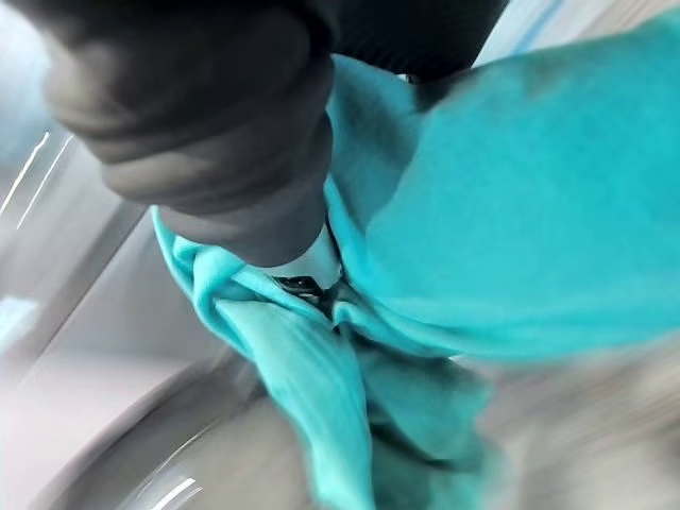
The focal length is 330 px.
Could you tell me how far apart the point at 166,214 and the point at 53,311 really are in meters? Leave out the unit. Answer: 0.269
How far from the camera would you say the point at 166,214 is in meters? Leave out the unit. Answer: 0.072
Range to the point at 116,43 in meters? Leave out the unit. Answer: 0.040
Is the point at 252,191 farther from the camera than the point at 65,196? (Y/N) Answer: N.
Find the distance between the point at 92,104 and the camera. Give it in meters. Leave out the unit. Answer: 0.046
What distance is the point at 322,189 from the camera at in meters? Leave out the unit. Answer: 0.079
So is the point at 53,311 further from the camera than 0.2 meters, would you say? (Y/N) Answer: Y.
